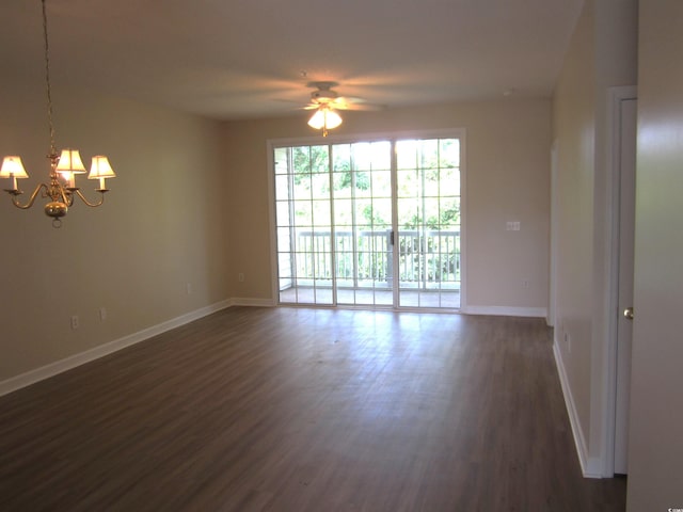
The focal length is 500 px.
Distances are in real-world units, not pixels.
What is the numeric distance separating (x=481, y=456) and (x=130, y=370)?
3318 mm

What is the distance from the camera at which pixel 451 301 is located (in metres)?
7.06

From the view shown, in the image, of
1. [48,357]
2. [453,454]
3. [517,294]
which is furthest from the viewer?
[517,294]

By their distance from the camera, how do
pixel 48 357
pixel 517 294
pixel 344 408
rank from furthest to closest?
1. pixel 517 294
2. pixel 48 357
3. pixel 344 408

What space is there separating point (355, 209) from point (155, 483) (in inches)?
195

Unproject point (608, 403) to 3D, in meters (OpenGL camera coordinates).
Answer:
(1.43, -0.79, -2.69)

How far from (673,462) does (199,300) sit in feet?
20.6

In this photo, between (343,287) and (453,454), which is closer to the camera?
(453,454)

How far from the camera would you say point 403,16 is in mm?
3322

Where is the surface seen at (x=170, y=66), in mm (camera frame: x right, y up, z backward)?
(-1489, 1647, -4379)

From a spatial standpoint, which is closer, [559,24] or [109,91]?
[559,24]

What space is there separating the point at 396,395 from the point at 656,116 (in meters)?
2.89

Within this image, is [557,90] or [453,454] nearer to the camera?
[453,454]

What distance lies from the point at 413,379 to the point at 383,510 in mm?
1868

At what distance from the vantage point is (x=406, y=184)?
6.92 m

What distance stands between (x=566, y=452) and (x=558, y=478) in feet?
1.06

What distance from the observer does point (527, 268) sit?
6.50 metres

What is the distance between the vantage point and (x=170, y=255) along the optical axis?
6363mm

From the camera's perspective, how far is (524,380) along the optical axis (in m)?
4.26

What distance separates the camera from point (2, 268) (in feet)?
13.9

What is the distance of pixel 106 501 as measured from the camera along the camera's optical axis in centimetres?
265

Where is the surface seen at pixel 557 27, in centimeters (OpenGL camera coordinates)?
(155, 164, -361)

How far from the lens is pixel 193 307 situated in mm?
6875
